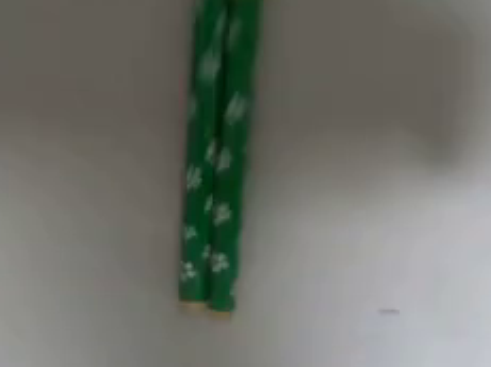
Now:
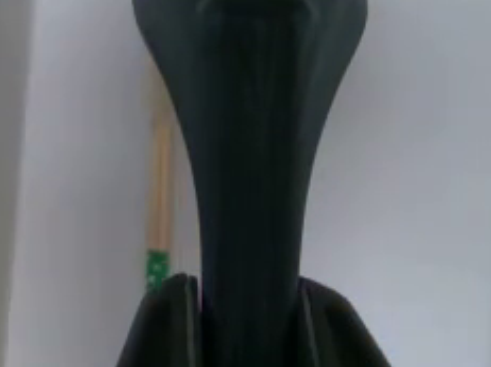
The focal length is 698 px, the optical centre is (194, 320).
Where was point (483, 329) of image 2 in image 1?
out of view
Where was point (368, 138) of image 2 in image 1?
out of view
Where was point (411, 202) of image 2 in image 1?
out of view
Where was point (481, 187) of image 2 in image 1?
out of view
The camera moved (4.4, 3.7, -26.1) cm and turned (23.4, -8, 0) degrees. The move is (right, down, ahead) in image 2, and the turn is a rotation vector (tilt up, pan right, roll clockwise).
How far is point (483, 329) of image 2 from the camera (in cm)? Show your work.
Same point in image 1: out of view, so can't triangulate
Depth by eye ≈ 40.5 cm
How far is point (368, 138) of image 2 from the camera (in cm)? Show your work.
Same point in image 1: out of view, so can't triangulate
Depth by eye ≈ 41.3 cm
